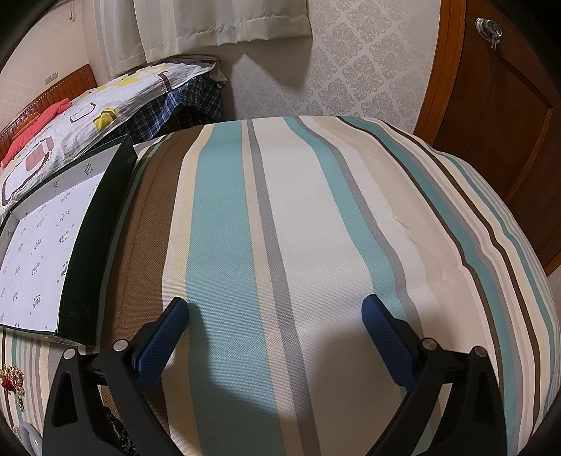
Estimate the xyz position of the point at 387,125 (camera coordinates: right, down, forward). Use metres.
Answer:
(0.186, -0.190, 0.281)

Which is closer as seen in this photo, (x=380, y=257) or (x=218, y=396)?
(x=218, y=396)

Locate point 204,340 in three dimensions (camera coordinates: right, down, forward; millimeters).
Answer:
(-37, 53, 101)

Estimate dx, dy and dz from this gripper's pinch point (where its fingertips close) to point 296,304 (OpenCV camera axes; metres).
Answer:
(0.011, -0.002, -0.017)

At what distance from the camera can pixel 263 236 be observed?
13.9cm

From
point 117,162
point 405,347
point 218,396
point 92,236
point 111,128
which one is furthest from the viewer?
point 111,128

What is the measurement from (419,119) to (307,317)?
1.969ft

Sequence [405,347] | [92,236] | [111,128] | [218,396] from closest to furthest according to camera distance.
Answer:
1. [405,347]
2. [218,396]
3. [92,236]
4. [111,128]

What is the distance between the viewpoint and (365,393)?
0.270 ft

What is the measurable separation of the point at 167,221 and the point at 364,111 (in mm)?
605

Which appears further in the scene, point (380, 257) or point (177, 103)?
point (177, 103)

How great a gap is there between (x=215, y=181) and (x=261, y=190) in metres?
0.04

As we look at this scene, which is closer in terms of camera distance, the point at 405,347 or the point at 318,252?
the point at 405,347

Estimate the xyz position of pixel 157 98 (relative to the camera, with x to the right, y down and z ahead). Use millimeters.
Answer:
(-389, -476, 521)

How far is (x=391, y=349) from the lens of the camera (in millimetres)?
71

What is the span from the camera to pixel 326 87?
0.50 m

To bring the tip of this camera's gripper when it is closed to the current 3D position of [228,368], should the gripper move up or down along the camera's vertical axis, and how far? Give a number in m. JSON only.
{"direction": "down", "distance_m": 0.027}

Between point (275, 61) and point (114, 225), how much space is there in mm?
680

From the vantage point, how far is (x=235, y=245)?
136mm

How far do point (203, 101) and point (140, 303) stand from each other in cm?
83.3

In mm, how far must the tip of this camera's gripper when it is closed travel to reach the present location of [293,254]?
30

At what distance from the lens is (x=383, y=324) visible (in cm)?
8.3

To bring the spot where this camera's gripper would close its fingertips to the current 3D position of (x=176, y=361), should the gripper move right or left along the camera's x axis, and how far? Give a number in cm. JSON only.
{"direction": "left", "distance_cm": 5.3}

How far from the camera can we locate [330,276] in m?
0.12

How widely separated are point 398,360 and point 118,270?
0.17 m

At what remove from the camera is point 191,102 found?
1.944 ft

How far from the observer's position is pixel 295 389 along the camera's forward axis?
0.09 m
